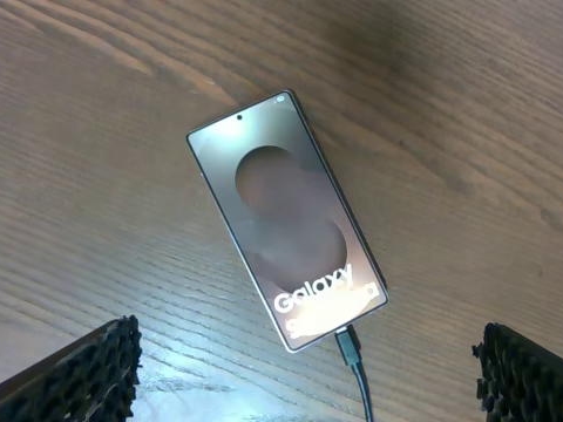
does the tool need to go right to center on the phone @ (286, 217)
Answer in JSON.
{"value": false}
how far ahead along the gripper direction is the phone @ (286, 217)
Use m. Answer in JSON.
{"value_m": 0.160}
